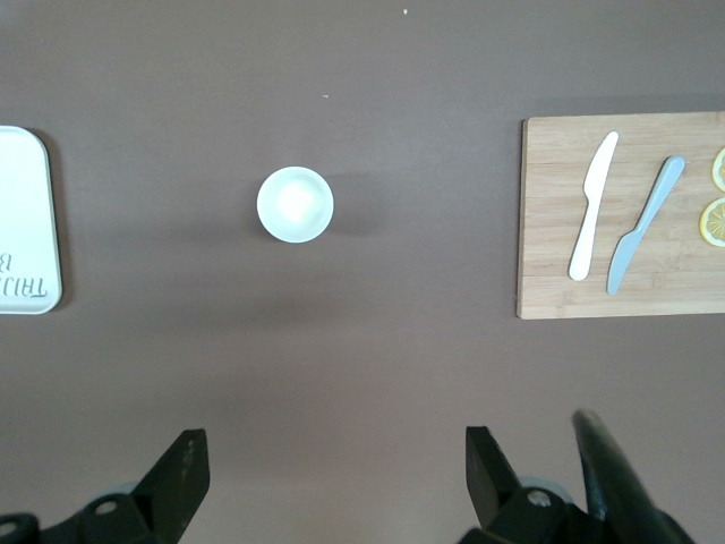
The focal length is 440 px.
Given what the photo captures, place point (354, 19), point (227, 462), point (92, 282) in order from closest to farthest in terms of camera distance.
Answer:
1. point (354, 19)
2. point (92, 282)
3. point (227, 462)

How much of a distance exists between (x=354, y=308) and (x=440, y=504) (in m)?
0.303

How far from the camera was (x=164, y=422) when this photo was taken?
1.873ft

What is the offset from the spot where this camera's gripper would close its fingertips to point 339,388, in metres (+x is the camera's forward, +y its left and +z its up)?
(0.402, 0.023, -0.088)

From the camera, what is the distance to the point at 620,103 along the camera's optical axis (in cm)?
50.5

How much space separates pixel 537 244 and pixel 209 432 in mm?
481

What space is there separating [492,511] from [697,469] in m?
0.669

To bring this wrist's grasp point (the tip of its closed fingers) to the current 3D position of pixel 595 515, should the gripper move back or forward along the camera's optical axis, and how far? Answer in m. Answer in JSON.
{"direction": "back", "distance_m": 0.062}

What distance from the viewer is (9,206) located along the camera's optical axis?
1.688 feet

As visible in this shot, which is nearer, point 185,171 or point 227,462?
point 185,171

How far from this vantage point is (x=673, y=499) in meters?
0.603

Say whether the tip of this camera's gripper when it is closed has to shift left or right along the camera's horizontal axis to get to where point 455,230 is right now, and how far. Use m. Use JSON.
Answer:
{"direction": "right", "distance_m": 0.121}

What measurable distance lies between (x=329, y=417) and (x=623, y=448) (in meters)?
0.400

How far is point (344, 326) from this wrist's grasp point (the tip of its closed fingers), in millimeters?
388

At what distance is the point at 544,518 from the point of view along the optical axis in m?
0.096

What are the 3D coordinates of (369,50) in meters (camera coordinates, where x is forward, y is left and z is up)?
(0.492, -0.005, 0.252)

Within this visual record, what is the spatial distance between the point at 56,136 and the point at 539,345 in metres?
0.636

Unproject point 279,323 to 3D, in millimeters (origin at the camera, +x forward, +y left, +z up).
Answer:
(549, 107, -62)

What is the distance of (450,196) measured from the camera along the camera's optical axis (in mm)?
524

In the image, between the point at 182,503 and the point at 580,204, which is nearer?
the point at 182,503

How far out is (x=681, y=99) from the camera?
0.504 meters

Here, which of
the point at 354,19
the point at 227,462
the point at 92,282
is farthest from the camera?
the point at 227,462

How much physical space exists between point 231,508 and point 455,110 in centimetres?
59.3

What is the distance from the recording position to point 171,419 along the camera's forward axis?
57.0 cm

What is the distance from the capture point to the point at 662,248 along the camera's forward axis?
0.524m

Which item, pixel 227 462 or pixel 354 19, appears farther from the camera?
pixel 227 462

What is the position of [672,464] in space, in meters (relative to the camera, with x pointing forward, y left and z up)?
(0.593, -0.419, -0.260)
